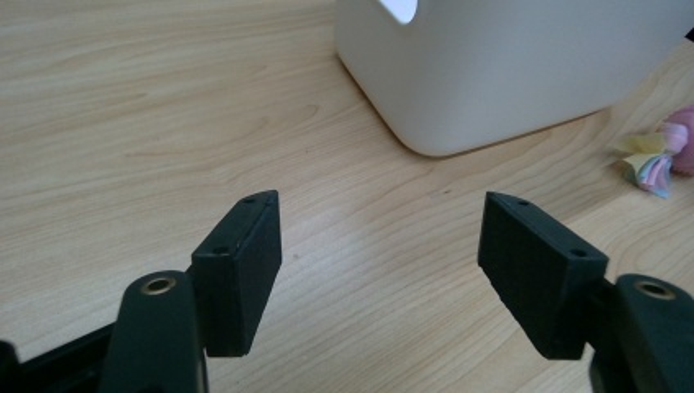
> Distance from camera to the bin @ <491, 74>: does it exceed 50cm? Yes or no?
no
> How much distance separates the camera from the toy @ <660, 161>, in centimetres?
27.2cm
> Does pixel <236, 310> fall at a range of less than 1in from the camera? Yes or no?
no
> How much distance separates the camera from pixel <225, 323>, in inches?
2.8in
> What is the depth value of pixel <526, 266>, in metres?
0.080m
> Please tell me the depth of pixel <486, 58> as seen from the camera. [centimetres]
18.9cm
